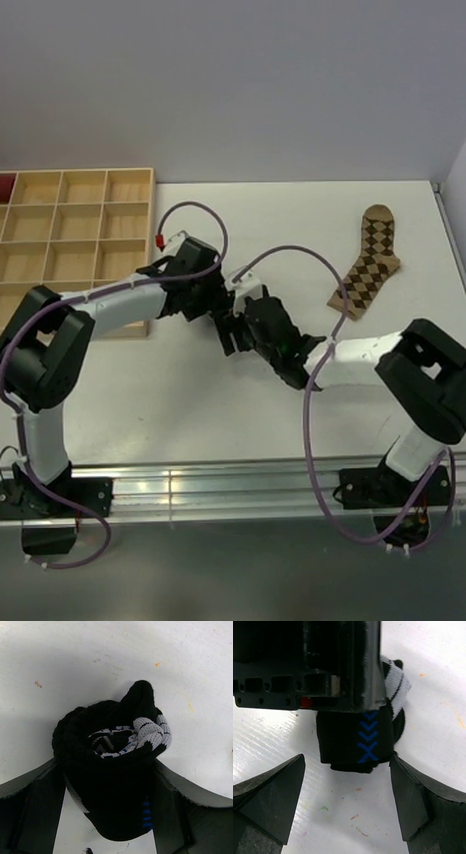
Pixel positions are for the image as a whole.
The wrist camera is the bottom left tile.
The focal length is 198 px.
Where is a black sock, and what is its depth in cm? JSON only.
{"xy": [105, 778], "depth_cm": 11.5}
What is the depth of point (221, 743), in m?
0.277
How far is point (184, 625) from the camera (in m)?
0.183
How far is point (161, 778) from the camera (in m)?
0.099
